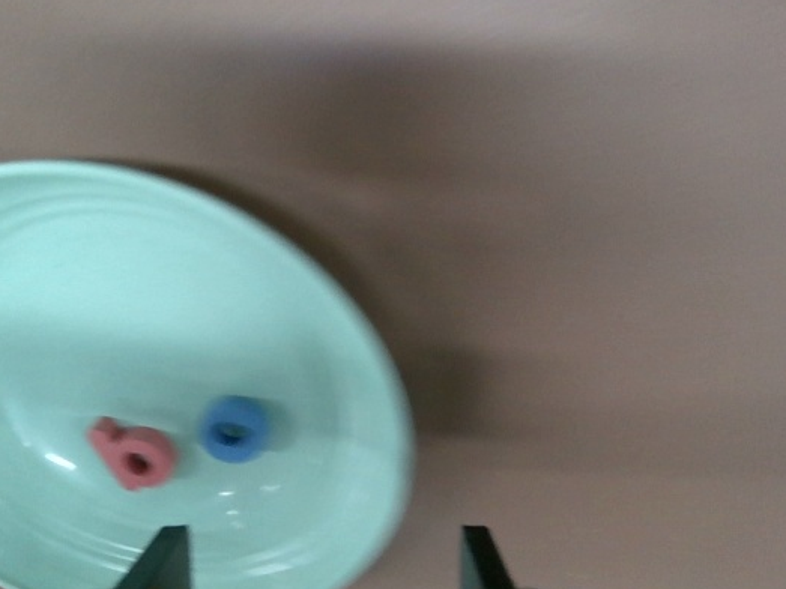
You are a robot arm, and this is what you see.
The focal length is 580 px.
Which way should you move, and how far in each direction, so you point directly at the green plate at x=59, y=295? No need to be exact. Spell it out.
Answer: Nine centimetres to the left, seven centimetres up.
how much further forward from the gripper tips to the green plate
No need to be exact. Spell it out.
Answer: Four centimetres.
